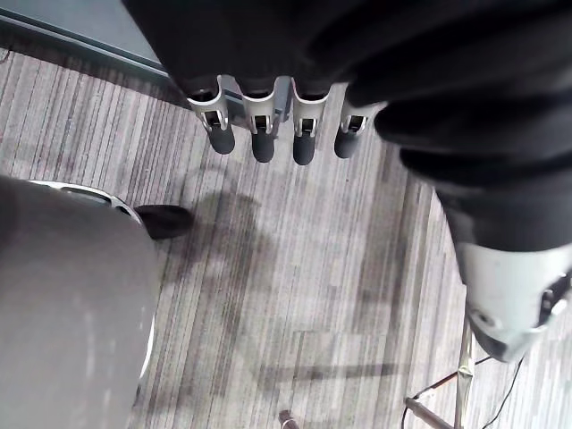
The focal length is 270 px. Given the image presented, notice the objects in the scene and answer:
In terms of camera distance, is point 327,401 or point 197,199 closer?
point 197,199

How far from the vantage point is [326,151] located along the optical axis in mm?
698

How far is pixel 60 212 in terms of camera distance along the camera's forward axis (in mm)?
140

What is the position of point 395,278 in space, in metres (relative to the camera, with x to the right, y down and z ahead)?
(0.289, 0.158, 0.775)

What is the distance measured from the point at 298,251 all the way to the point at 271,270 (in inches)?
3.15

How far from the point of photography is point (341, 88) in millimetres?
716

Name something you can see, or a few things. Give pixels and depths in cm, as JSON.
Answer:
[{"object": "striped floor", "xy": [295, 295], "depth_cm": 66.1}]

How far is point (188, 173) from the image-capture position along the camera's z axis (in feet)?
1.881

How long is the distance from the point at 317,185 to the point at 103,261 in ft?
1.883

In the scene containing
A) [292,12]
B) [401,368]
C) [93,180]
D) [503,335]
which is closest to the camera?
[292,12]

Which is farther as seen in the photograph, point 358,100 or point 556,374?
point 556,374

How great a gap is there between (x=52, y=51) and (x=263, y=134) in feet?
1.915

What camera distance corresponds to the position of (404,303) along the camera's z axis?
0.785 m

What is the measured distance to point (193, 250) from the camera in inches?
22.67

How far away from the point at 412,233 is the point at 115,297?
31.00 inches

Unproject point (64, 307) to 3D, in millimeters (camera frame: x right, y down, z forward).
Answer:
(-106, 39, 125)

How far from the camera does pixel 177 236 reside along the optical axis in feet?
1.836

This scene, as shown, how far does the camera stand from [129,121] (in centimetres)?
53.3
